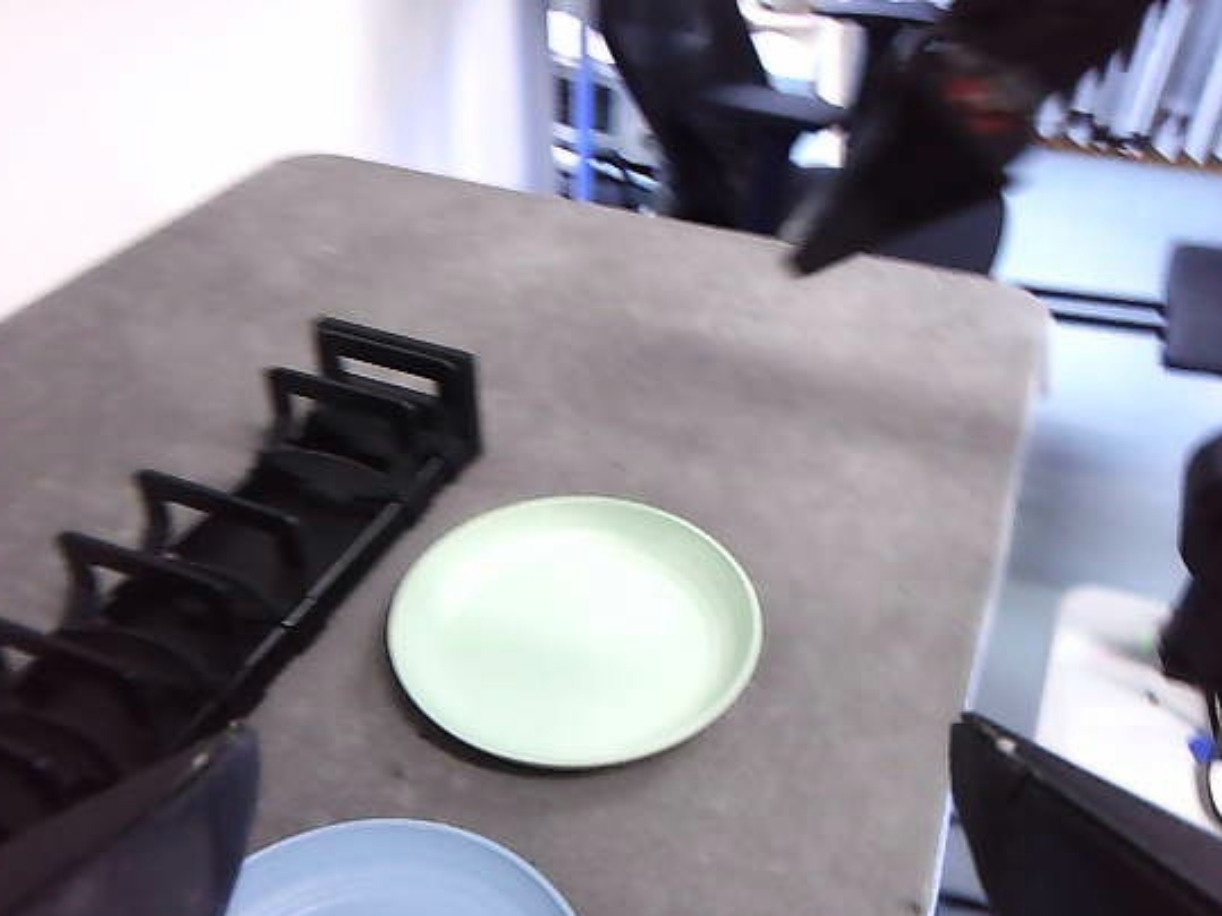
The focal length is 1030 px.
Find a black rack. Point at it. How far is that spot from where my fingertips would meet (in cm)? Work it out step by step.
Where the fingertips would meet: at (606, 753), depth: about 13.3 cm
Black rack: at (164, 656), depth: about 52.9 cm
Forward = object depth - fingertip depth = 52.9 - 13.3 = 39.6 cm
Right of the fingertips: about -22.7 cm
Down from the fingertips: about 3.0 cm
Total distance = sqrt(forward^2 + right^2 + down^2) = sqrt(39.6^2 + (-22.7)^2 + 3.0^2) = 45.7 cm
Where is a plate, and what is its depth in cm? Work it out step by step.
Pixel: (576, 629)
Opposite edges: (388, 632), (760, 632)
Span in the image = 760 - 388 = 372 px
True span: about 20.2 cm
Distance = focal length * true span / span in the image = 1030 * 20.2 / 372 = 55.9 cm
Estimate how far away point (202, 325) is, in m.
0.82
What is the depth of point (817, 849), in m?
0.48
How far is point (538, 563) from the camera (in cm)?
61.8
